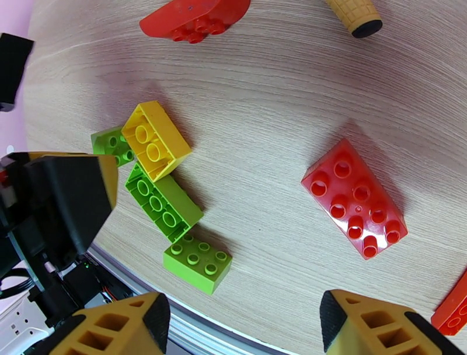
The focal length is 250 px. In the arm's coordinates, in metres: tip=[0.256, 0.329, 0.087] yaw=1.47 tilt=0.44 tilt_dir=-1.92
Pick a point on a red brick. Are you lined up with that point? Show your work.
Red brick: at (354, 197)
Spot straight below the gripper: (296, 218)
Gap right in the picture: about 0.034 m
Gap up in the picture: about 0.031 m
Picture right, in the arm's axes = (cos(yaw), sin(yaw)) = (cos(1.47), sin(1.47)) = (0.101, 0.995)
Picture up, in the arm's axes = (-sin(yaw), cos(yaw)) = (-0.995, 0.101)
Move = gap right * picture right + gap up * picture up = 0.034 * (0.101, 0.995) + 0.031 * (-0.995, 0.101) = (-0.027, 0.037) m
Goal = tip + move = (0.256, 0.329) + (-0.027, 0.037) = (0.229, 0.366) m
Distance to move = sqrt((-0.027)^2 + 0.037^2) = 0.046 m
Lined up (within 0.02 m)? 0.046 >= 0.02, so no
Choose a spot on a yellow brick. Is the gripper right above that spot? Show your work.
Yellow brick: at (155, 140)
Spot straight below the gripper: (296, 218)
Gap right in the picture: about -0.094 m
Gap up in the picture: about 0.049 m
Picture right, in the arm's axes = (cos(yaw), sin(yaw)) = (cos(1.47), sin(1.47)) = (0.101, 0.995)
Picture up, in the arm's axes = (-sin(yaw), cos(yaw)) = (-0.995, 0.101)
Move = gap right * picture right + gap up * picture up = -0.094 * (0.101, 0.995) + 0.049 * (-0.995, 0.101) = (-0.058, -0.089) m
Goal = tip + move = (0.256, 0.329) + (-0.058, -0.089) = (0.198, 0.240) m
Distance to move = sqrt((-0.058)^2 + (-0.089)^2) = 0.106 m
Lined up (within 0.02 m)? 0.106 >= 0.02, so no
